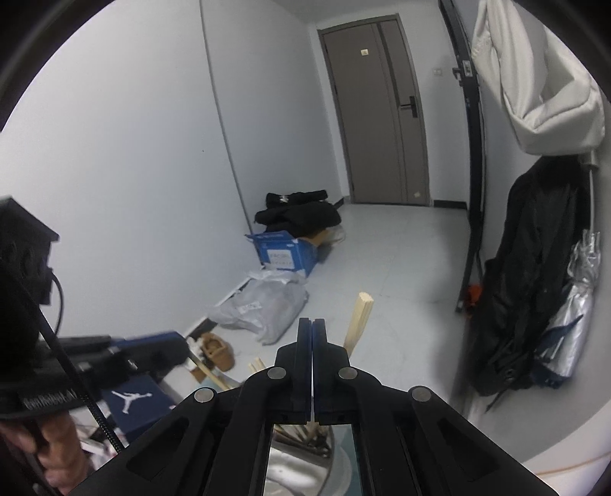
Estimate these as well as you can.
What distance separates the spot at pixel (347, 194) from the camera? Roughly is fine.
~245 cm.
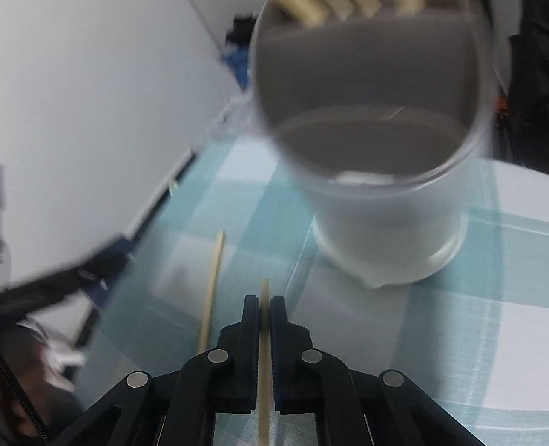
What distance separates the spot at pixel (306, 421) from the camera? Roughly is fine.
~12 cm.
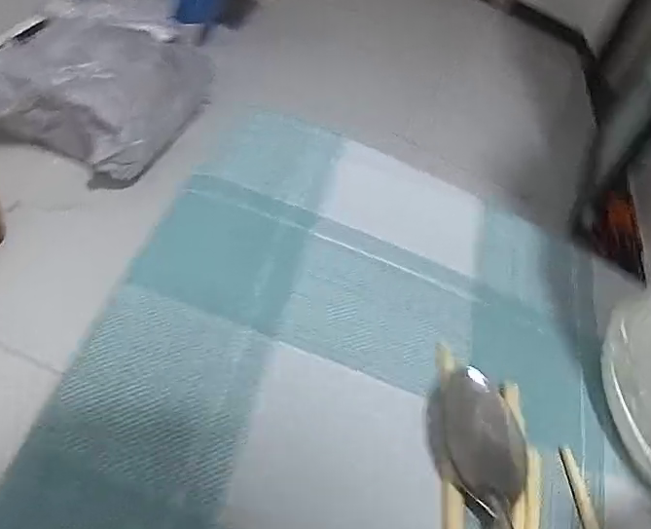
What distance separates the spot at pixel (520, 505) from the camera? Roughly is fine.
~19 cm.
